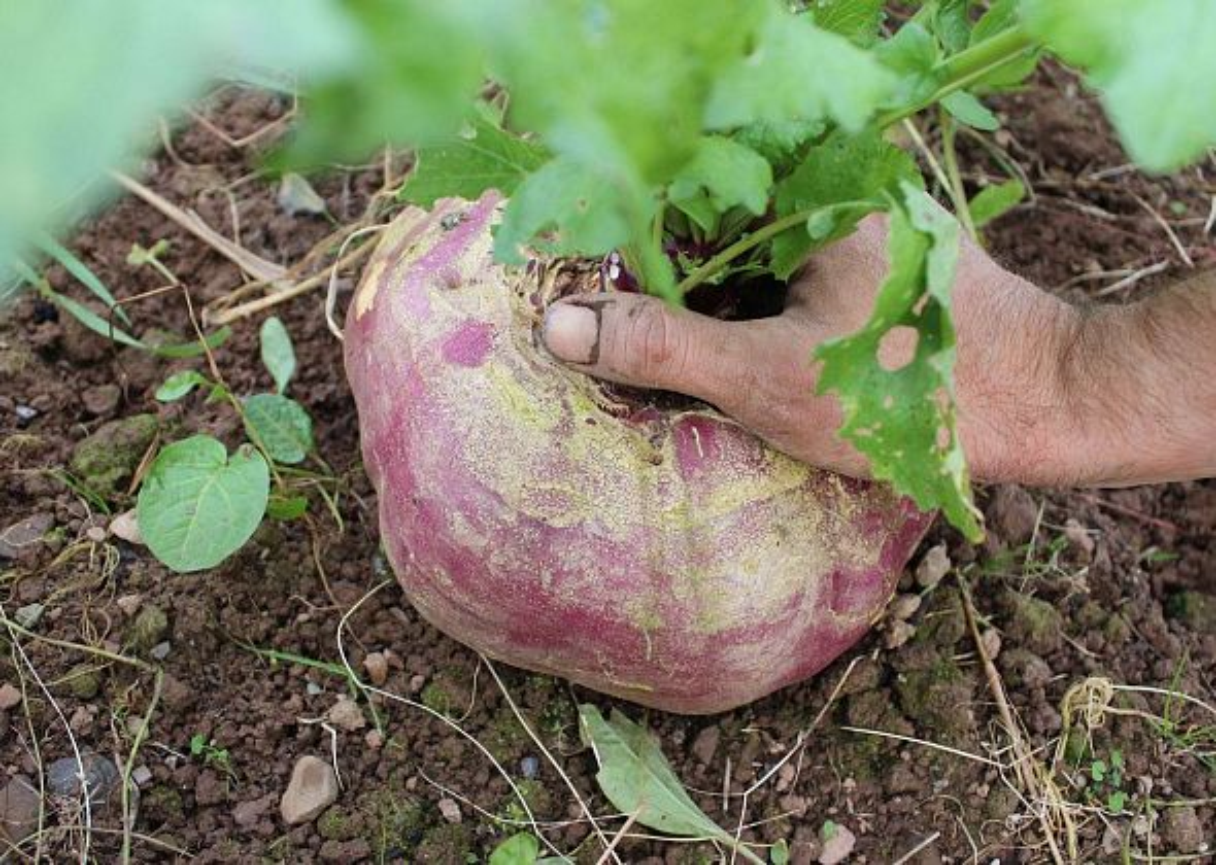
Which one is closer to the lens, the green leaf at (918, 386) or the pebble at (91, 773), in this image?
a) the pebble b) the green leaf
b)
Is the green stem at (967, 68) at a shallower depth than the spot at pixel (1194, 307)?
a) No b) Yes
b)
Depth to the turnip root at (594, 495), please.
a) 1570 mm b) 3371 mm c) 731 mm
c)
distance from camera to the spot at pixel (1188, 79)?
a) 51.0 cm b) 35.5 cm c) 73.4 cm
a)
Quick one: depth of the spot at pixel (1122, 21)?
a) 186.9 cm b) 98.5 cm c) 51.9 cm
c)
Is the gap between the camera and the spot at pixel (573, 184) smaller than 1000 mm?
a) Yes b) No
a)
